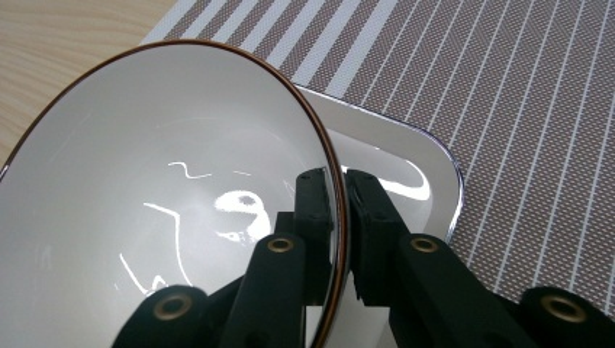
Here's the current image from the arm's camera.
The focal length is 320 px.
Where in the image can you see a brown-and-white striped mat? Write "unknown" for anything that's not in the picture.
(522, 87)

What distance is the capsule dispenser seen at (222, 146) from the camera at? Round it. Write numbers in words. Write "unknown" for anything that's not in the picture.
unknown

Camera distance of the spot at (42, 80)? Round it. Write numbers in words.
Twenty-two centimetres

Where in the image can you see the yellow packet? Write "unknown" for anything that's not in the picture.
unknown

